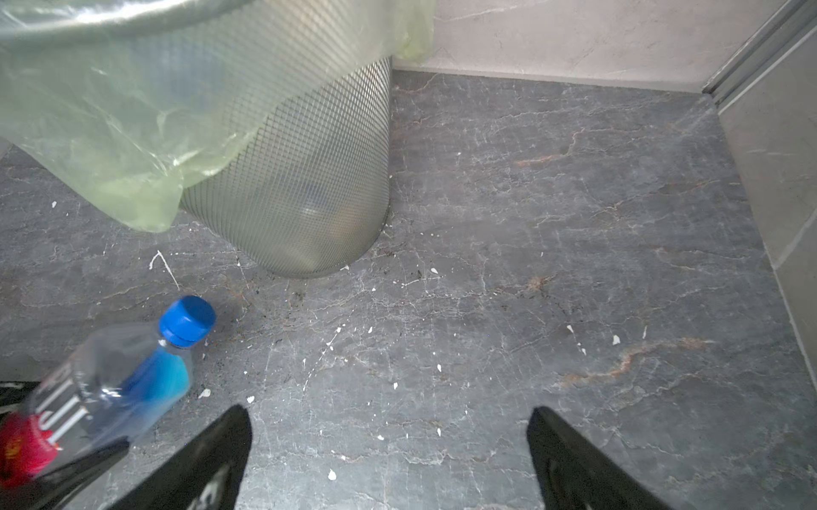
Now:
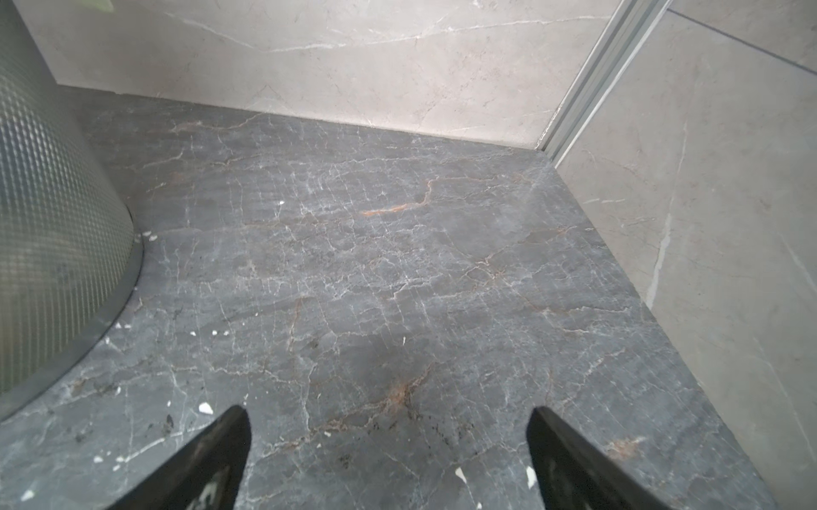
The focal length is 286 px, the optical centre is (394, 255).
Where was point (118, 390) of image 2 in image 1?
[394, 255]
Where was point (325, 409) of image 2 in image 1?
[493, 282]
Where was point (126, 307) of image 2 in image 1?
[388, 216]
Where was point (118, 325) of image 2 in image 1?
[386, 225]
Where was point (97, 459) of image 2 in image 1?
[394, 282]
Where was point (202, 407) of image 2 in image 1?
[432, 269]
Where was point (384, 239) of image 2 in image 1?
[531, 184]
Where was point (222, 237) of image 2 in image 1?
[427, 177]
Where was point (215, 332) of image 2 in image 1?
[432, 234]
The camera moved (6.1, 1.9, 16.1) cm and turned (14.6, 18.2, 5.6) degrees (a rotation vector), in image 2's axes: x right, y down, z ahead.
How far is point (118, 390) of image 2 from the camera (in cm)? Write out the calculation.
In image 1: (394, 255)
Lens distortion: small
With the camera's turn undone = (394, 255) rotated by (-14.6, -18.2, -5.6) degrees = (302, 337)
Disparity in x = 302 - 118 = 184 px
Pixels from centre = 302 - 394 = -92 px
Depth = (focal length * move right - pixels from centre * move ahead) / disparity = (286 * 6.1 - (-92) * 16.1) / 184 = (1744.6 - (-1481.2)) / 184 = 3225.8 / 184 = 17.5 cm
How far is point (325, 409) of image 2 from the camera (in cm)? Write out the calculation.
In image 1: (493, 282)
Lens distortion: small, but non-square pixels can throw off triangulation
Depth by eye ~ 18.7 cm
